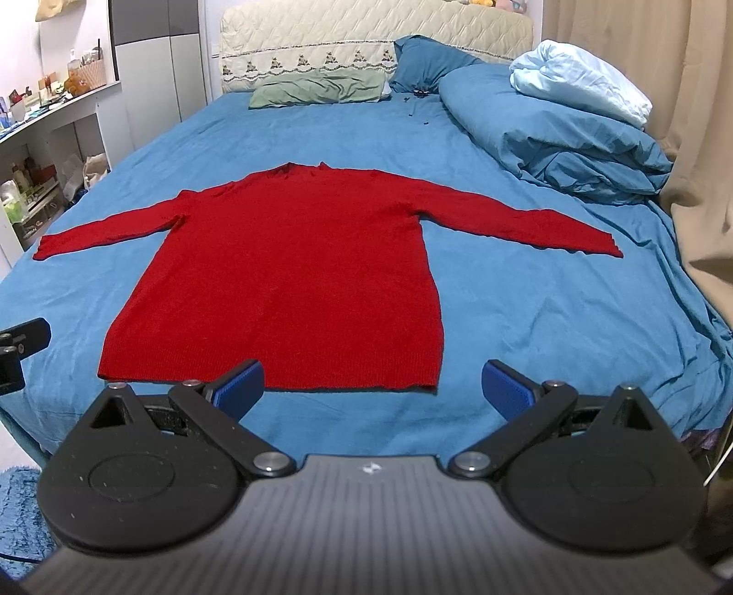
The distance from the camera to pixel (374, 36) exceeds that to pixel (388, 253) by 964 mm.
